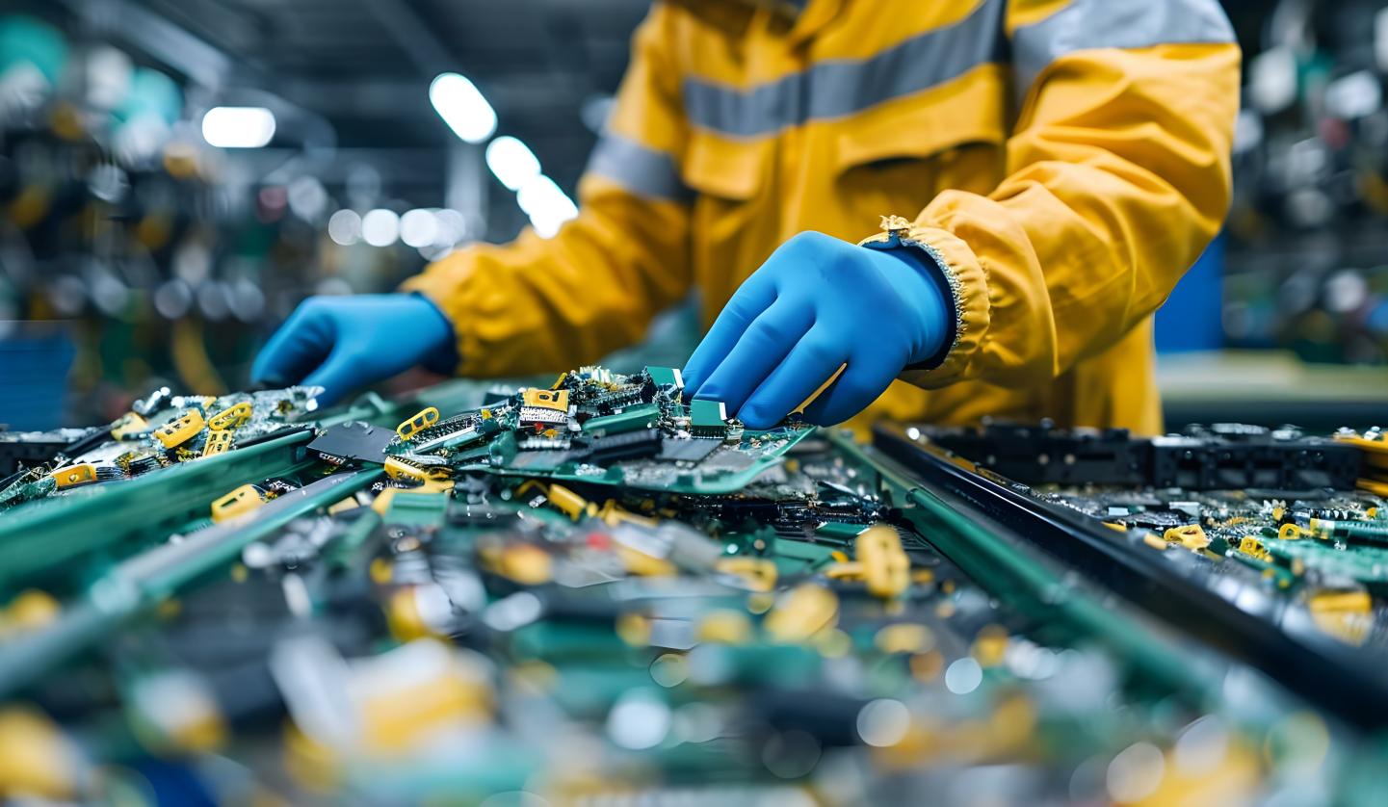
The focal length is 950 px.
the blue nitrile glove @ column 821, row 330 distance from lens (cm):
55.3
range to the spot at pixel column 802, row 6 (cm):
81.2
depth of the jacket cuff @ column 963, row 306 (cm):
54.7
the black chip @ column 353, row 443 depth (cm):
53.1
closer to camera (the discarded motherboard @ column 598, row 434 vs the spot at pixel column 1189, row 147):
discarded motherboard @ column 598, row 434
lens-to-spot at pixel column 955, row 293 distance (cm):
54.6
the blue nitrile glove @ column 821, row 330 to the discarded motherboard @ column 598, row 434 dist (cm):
15.0
